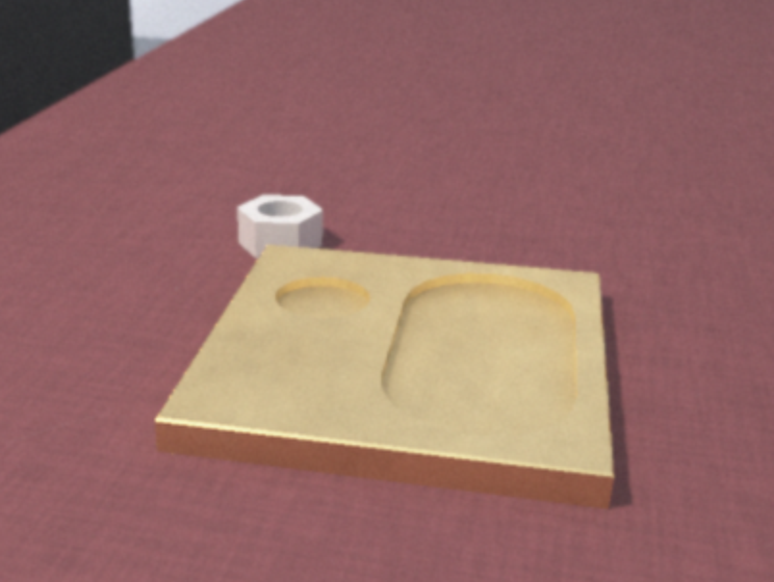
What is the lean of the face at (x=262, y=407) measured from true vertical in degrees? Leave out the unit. 90
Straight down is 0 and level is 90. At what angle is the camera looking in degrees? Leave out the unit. 65
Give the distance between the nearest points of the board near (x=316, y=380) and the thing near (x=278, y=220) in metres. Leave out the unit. 0.01
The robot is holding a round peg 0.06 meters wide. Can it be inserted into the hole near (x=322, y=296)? no
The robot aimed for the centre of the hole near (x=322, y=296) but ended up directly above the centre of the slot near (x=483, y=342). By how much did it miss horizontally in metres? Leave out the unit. 0.05
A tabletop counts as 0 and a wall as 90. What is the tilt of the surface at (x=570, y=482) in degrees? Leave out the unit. 90
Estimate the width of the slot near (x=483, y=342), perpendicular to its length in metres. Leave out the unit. 0.05
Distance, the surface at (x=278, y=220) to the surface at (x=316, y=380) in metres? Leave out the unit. 0.10
